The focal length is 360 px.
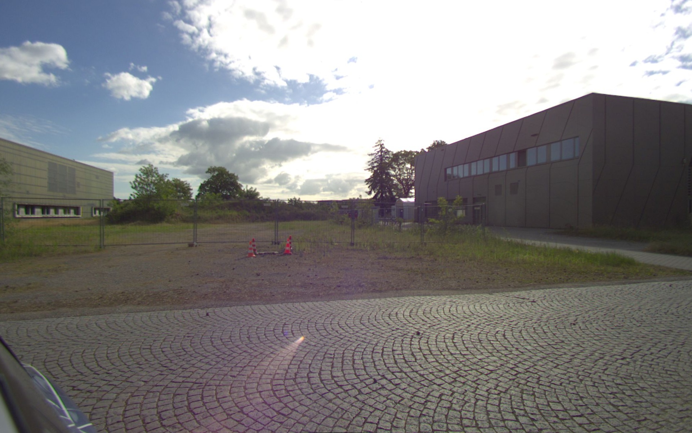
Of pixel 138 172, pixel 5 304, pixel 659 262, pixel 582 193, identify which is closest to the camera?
pixel 5 304

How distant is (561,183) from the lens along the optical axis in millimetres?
28994

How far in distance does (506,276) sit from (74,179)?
72566 mm

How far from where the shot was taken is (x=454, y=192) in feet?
146

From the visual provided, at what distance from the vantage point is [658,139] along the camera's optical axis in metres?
28.1

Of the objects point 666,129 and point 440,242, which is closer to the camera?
point 440,242

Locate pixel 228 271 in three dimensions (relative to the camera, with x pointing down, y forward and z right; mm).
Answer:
(1437, 9556, -2974)

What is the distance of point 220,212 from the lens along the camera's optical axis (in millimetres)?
64497

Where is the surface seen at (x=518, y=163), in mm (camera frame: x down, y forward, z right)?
(-4821, 34242, 16969)

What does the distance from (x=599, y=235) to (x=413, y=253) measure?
48.9ft

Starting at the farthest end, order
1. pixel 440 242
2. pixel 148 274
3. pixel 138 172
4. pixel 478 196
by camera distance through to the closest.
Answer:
pixel 138 172 > pixel 478 196 > pixel 440 242 > pixel 148 274

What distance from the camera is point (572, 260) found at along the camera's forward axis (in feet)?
37.9

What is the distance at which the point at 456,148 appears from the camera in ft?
144

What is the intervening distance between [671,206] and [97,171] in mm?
85339

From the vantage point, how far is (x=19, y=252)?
12.9 metres

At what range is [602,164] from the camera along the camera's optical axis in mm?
26901

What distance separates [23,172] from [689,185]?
72.5 m

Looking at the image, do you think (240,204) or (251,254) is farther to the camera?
(240,204)

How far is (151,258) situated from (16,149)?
164 feet

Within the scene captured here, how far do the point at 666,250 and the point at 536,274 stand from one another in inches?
349

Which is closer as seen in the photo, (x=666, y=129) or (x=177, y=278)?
(x=177, y=278)

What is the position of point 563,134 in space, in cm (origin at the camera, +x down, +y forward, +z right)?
(-630, 2881, 1789)

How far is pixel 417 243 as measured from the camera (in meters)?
16.9
